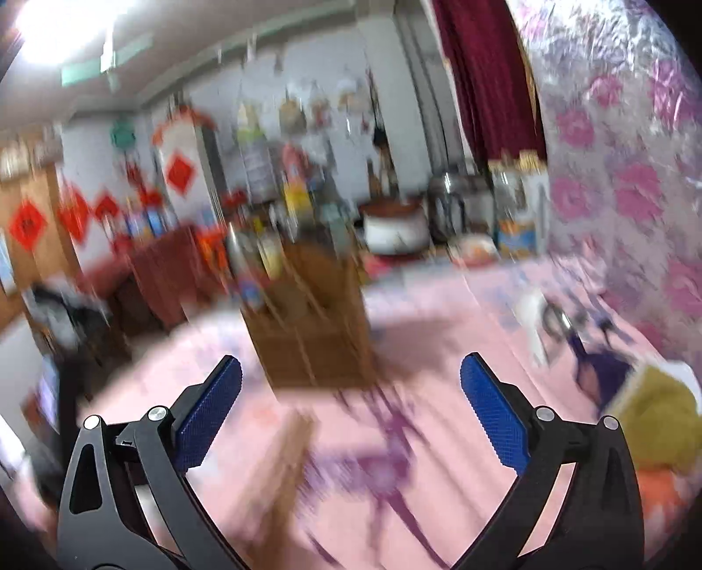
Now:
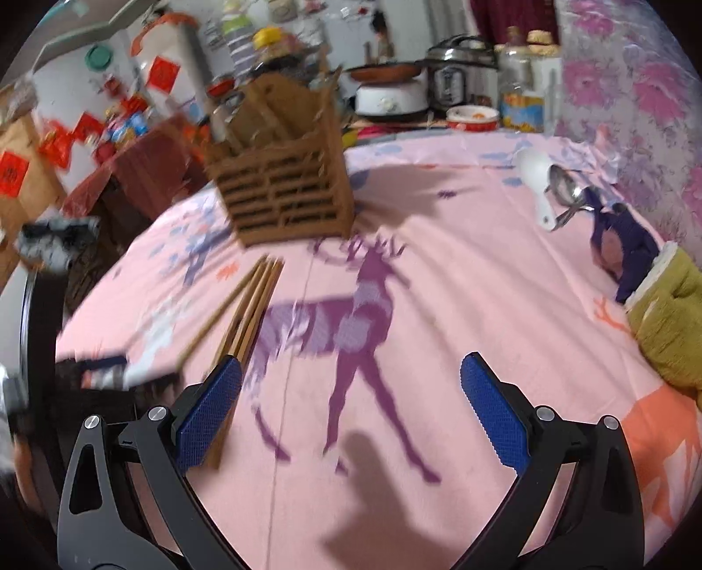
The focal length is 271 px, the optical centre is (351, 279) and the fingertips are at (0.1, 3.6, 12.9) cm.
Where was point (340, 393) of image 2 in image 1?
[381, 525]
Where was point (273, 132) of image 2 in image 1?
[308, 303]
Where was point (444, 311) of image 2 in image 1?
[459, 466]
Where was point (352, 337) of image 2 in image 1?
[385, 483]
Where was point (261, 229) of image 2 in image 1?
[294, 381]
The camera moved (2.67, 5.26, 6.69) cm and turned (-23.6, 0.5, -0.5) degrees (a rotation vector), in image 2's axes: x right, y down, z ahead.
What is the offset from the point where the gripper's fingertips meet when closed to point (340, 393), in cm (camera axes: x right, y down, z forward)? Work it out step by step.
In image 1: (381, 525)
Lens distortion: too large to triangulate
Estimated depth ≈ 15.8 cm
Right of the camera ≈ -0.7 cm
Down from the camera ≈ 7.0 cm
From the fingertips = (right, down, depth) - fingertips = (-0.7, 7.0, 15.8) - (0.1, 3.6, 12.9) = (-0.8, 3.4, 2.9) cm
Would closing now pinch that exact spot? no
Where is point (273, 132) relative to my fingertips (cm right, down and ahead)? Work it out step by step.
In image 1: (308, 303)
Lens distortion: too large to triangulate
Estimated depth ≈ 25.5 cm
Right of the camera ≈ -8.5 cm
Down from the camera ≈ -16.1 cm
From the fingertips = (right, down, depth) - fingertips = (-8.5, -16.1, 25.5) - (0.1, 3.6, 12.9) = (-8.6, -19.7, 12.6) cm
Would closing now pinch that exact spot? no
